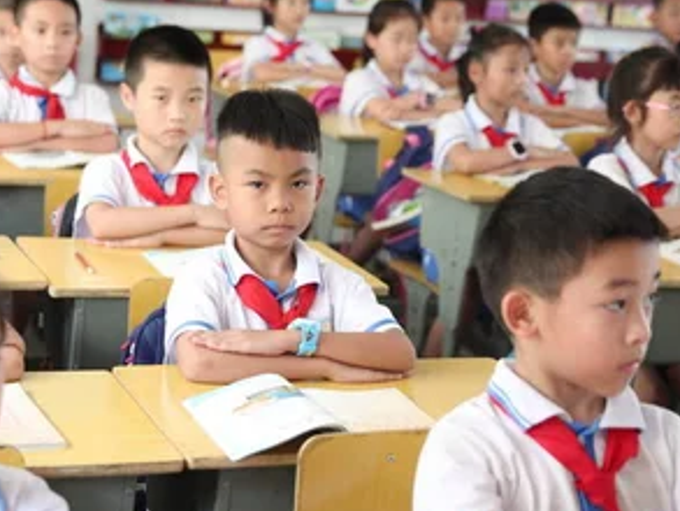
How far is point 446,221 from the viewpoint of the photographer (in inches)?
171

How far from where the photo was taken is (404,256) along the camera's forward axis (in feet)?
15.8

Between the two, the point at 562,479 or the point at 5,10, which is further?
the point at 5,10

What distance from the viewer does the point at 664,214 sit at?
13.0 ft

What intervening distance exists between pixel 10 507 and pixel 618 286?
707mm

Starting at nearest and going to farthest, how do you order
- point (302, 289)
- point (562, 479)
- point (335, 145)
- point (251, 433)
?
point (562, 479) < point (251, 433) < point (302, 289) < point (335, 145)

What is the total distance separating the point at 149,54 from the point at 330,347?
1324 mm

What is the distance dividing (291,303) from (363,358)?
0.20 metres

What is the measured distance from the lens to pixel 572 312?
1.77 metres

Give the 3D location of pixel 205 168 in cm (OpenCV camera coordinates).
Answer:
(-31, -20, 364)

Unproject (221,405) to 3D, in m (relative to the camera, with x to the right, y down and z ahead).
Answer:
(-0.18, 0.22, 2.34)

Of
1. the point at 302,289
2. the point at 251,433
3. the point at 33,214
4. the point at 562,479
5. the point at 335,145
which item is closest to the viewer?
the point at 562,479

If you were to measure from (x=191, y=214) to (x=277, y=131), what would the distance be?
27.7 inches

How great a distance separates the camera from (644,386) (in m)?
3.79

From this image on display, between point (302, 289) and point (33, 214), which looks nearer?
point (302, 289)

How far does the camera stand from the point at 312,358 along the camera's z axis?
2.53 metres

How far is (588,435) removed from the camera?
1.80 m

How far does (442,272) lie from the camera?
4327 mm

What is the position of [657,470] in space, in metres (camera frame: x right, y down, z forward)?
(0.37, 0.25, 1.83)

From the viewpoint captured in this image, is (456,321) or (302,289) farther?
(456,321)

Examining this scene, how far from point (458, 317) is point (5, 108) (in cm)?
144

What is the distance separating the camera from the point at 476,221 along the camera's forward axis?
418cm

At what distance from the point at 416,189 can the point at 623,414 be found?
3050 millimetres
